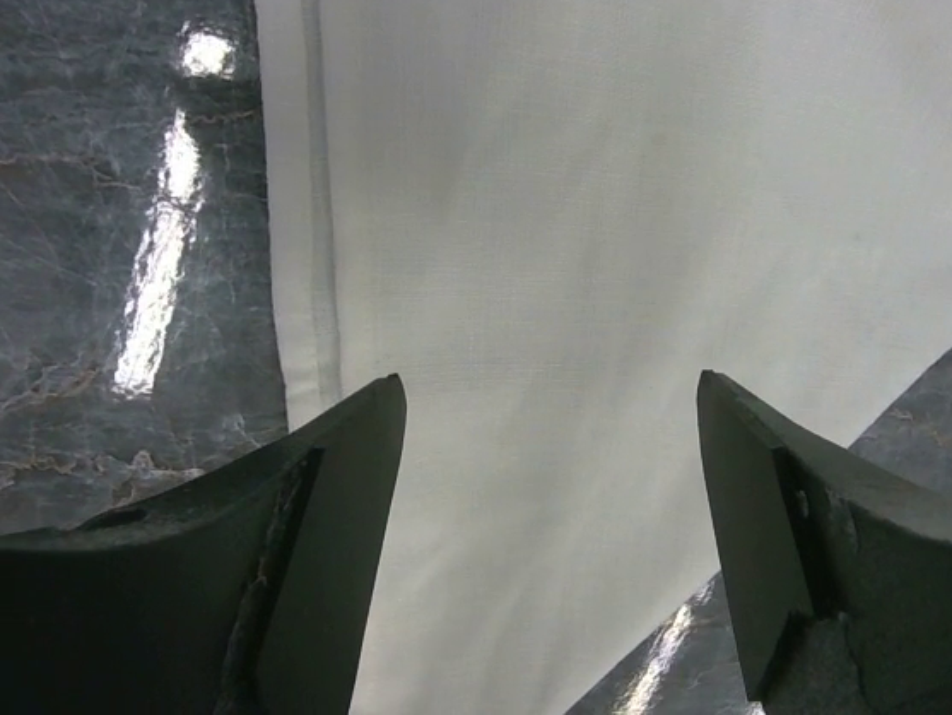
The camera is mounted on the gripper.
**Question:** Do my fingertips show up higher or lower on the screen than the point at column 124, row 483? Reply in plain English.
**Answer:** The fingertips are higher in the photo.

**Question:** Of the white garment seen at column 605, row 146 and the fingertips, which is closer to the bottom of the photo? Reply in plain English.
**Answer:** The fingertips are closer to the bottom edge than the white garment seen at column 605, row 146.

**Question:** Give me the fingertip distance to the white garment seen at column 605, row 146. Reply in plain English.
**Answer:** Around 76 millimetres to the white garment seen at column 605, row 146.

